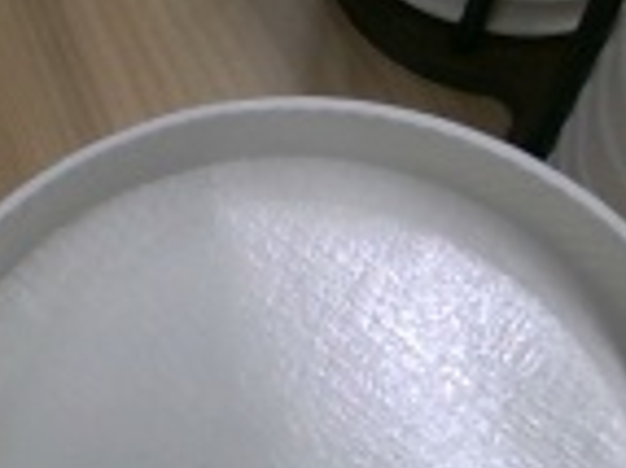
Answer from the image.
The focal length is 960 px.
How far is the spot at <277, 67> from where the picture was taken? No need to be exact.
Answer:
That's 27 centimetres.
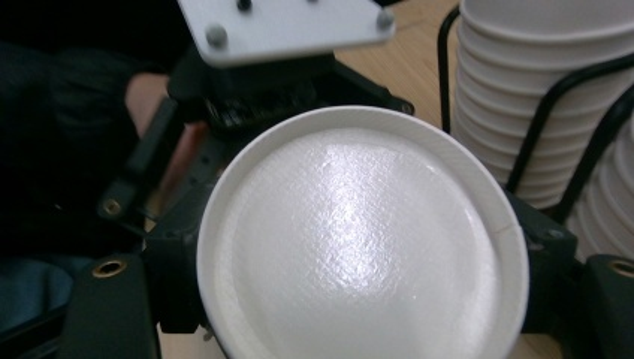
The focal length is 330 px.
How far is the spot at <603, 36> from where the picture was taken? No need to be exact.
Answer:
That's 14 centimetres.
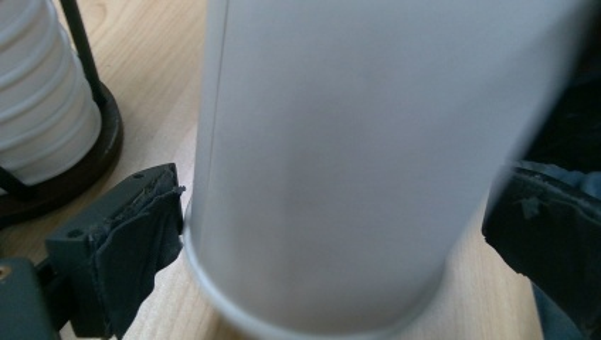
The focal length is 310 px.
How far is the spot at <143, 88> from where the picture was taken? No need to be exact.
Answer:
That's 21 centimetres.
